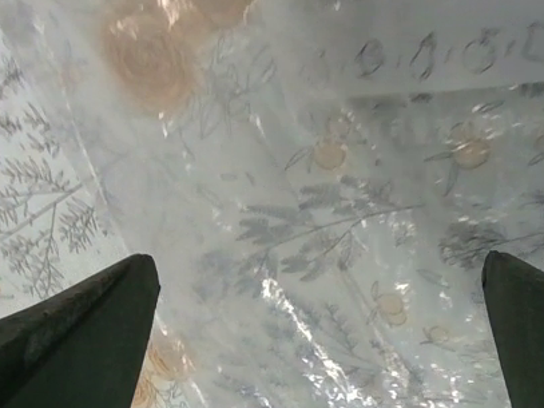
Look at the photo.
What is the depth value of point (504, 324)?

130 mm

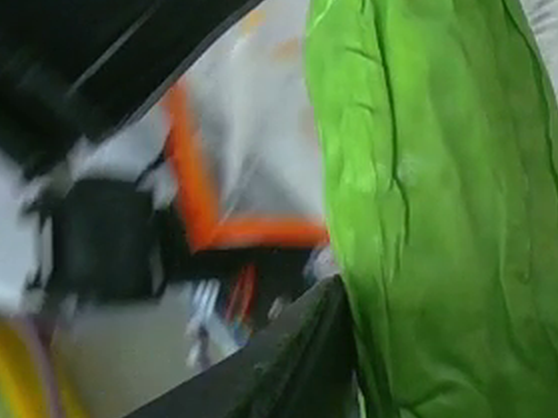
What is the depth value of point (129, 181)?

595 mm

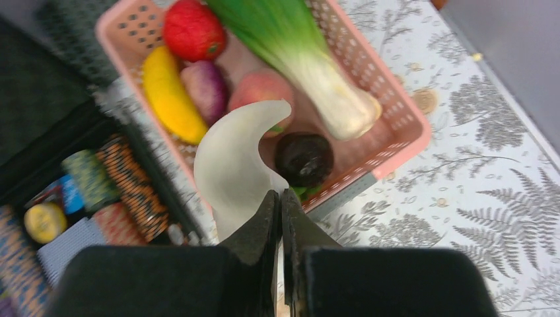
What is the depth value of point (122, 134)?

346 mm

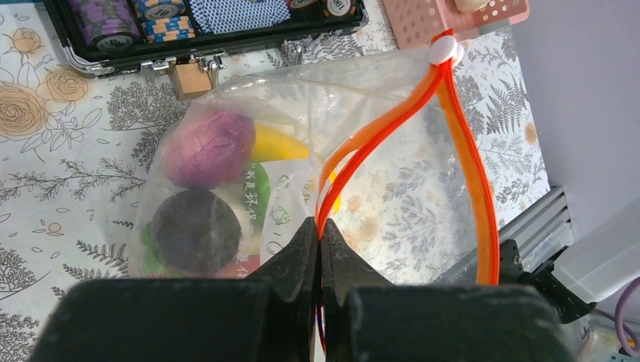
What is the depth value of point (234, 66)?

344 mm

